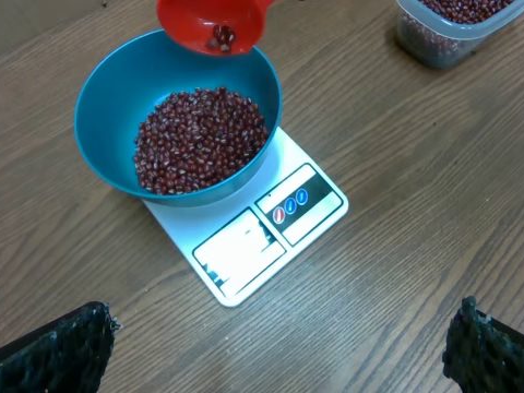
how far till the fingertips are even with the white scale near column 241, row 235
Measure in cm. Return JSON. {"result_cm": 20.7}
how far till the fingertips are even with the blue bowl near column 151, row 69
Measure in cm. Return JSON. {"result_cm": 28.3}
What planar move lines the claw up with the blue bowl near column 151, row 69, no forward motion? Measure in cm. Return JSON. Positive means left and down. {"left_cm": 12.7, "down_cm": -3.4}
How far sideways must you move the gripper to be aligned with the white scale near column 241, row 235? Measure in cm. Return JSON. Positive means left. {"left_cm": 4.0}
